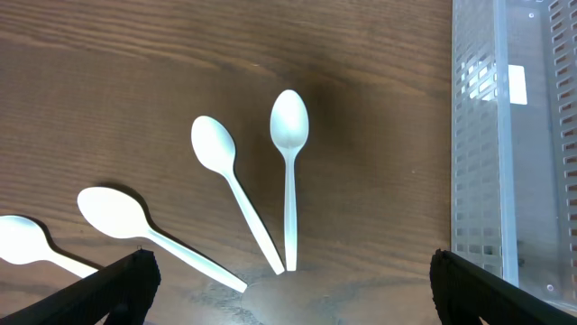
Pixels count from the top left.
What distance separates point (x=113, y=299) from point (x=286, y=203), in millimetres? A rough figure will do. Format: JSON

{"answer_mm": 205}

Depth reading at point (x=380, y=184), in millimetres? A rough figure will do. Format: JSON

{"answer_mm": 282}

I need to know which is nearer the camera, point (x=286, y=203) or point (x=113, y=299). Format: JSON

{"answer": "point (x=113, y=299)"}

